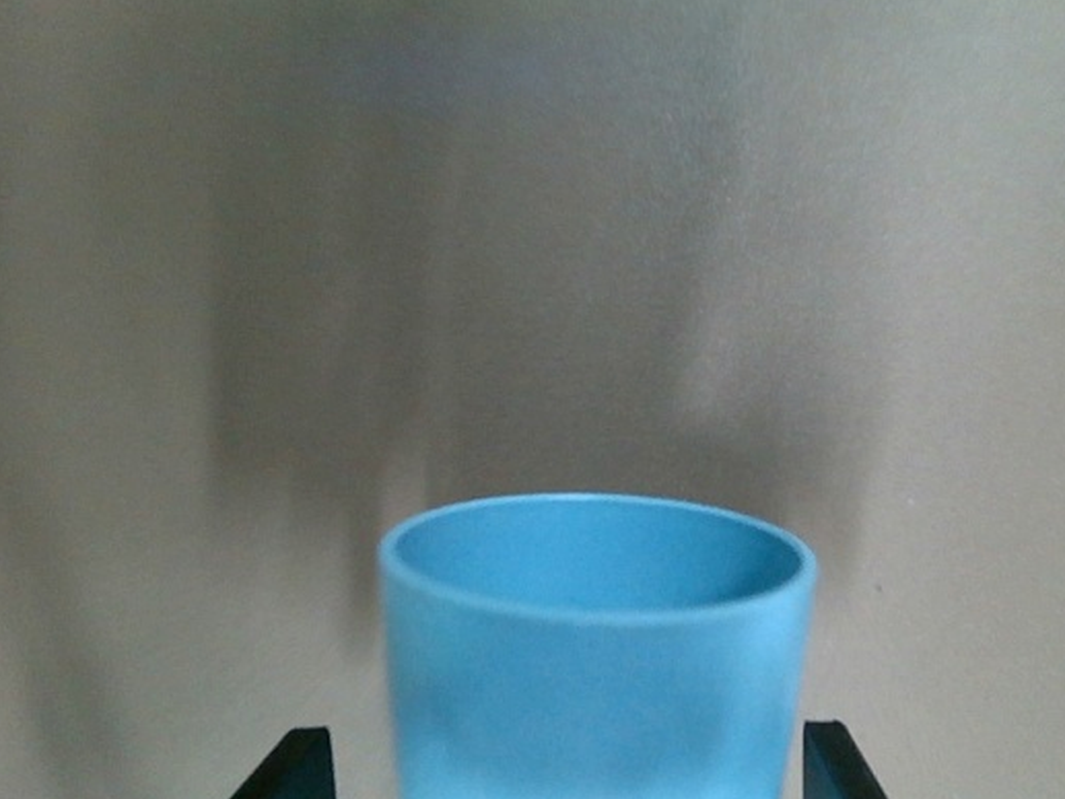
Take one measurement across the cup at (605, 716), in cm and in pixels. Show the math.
Physical size ≈ 7.4 cm
Edges: (394, 716), (794, 716)
Size in the image = 794 − 394 = 400 px
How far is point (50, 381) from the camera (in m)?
0.168
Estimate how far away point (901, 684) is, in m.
0.178
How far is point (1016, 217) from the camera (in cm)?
16.8
